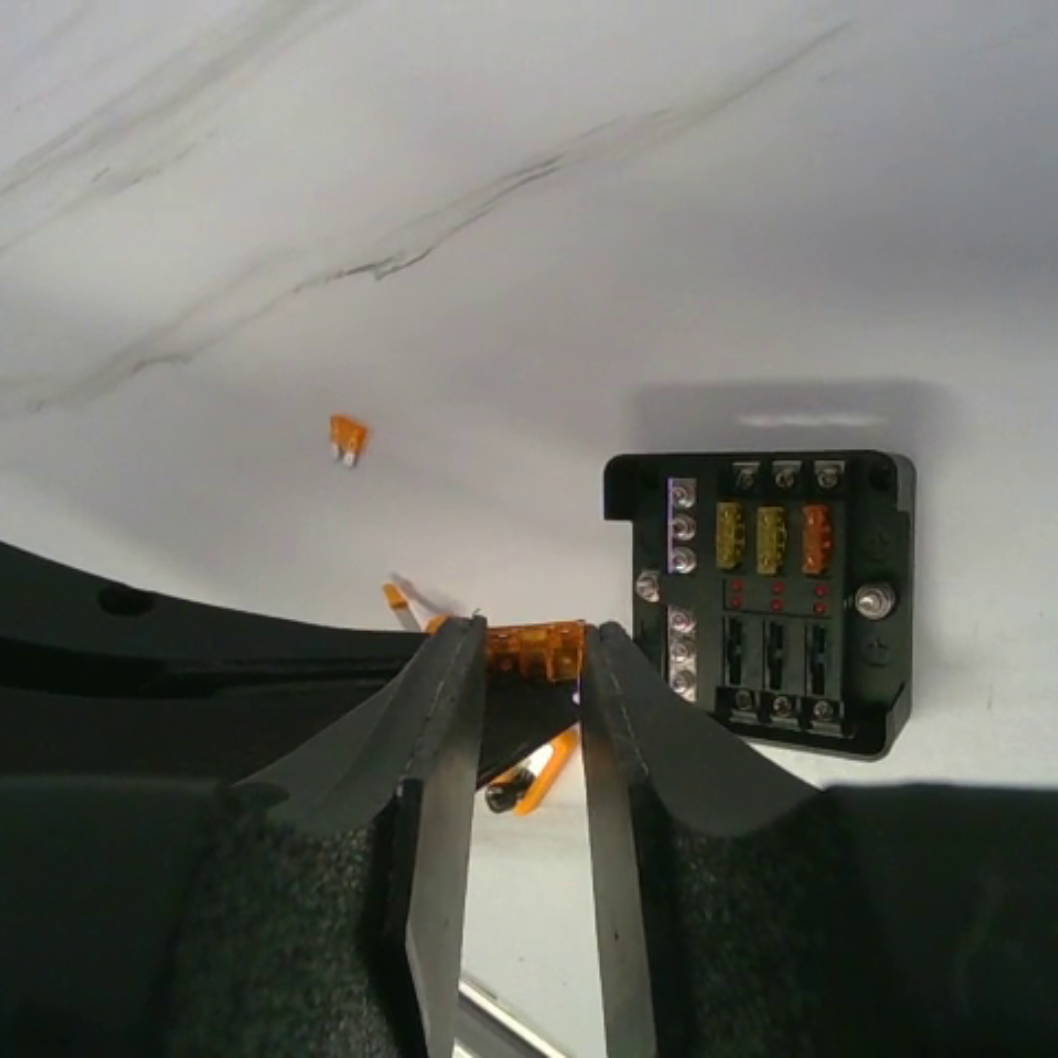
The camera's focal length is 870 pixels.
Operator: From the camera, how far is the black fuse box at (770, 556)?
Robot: Roughly 24.6 centimeters.
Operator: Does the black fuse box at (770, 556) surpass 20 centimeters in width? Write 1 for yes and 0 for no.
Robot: 0
